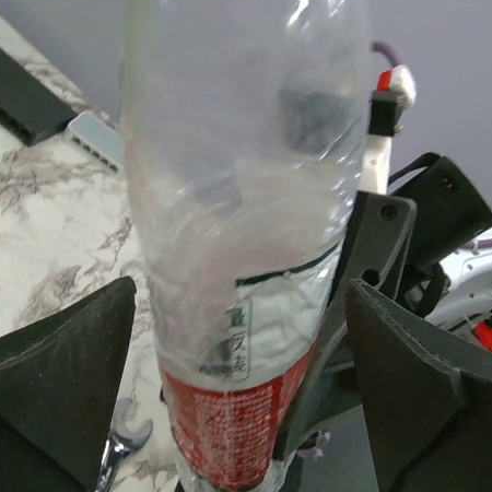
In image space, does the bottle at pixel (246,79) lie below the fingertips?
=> No.
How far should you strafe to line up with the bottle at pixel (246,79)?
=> Right: 0.4 centimeters.
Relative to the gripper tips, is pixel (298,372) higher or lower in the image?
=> Lower.
